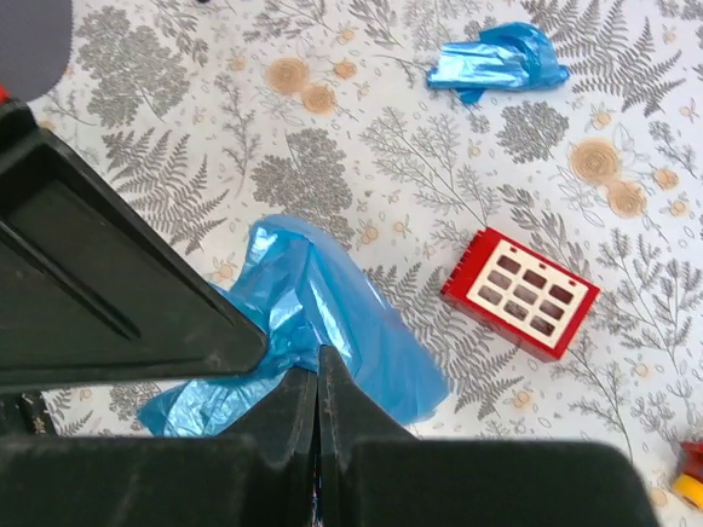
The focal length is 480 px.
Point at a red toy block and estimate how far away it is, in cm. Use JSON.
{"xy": [505, 284], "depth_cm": 36.1}
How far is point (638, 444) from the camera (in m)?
0.36
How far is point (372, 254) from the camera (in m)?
0.41
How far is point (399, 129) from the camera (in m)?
0.43
